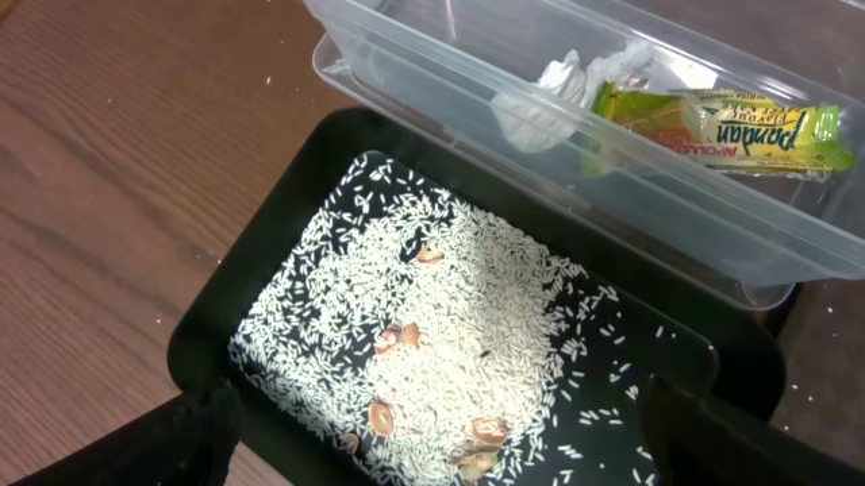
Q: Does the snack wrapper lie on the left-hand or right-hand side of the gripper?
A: right
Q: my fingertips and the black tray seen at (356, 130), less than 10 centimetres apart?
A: No
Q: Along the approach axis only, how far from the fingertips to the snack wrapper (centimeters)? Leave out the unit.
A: 18
